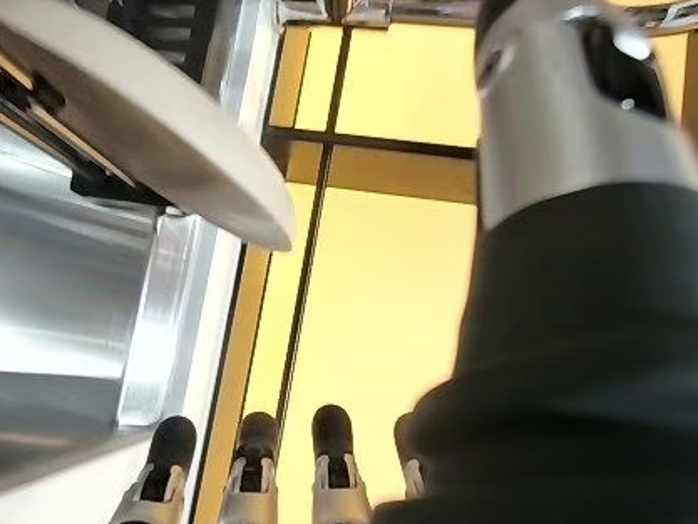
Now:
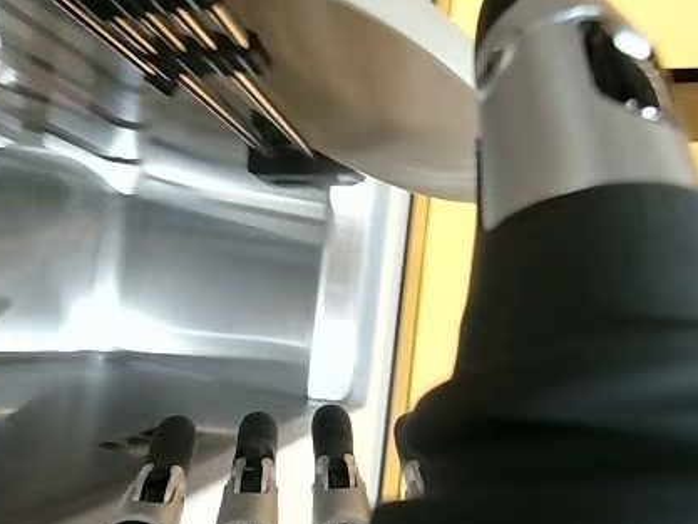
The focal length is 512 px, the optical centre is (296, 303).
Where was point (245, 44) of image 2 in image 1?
[29, 85]
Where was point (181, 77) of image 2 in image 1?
out of view
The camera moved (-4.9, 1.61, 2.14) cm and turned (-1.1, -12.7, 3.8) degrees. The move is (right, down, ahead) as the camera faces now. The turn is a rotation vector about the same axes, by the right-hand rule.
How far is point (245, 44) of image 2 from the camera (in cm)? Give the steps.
Match in image 1: (29, 85)
Lens distortion: small
With the camera's turn undone = (29, 85) rotated by (1.1, 12.7, -3.8) degrees = (146, 106)
Parallax in x = 146 − 245 = -99 px
Pixels from centre = 146 − 296 = -150 px
Depth = (focal length × move right − pixels from centre × move ahead) ÷ parallax = (512 × (-4.9) − (-150) × 2.14) ÷ (-99) = (-2508.8 − (-321)) ÷ (-99) = -2187.8 ÷ (-99) = 22.1 cm
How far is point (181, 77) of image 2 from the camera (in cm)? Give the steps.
Match in image 1: out of view, so can't triangulate
Depth by eye ≈ 25.6 cm
